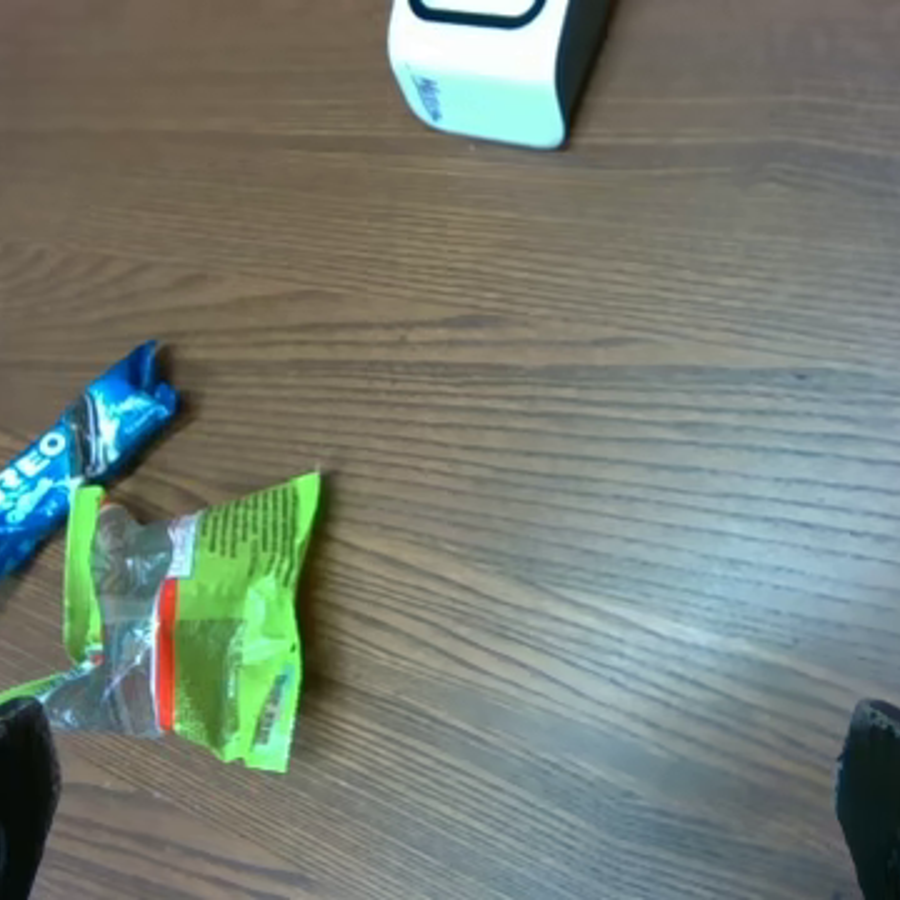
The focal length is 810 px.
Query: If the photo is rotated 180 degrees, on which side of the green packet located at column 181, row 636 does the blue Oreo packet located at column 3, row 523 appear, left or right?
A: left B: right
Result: B: right
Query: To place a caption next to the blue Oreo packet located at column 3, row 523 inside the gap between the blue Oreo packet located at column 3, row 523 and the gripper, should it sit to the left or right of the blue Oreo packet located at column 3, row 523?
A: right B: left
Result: A: right
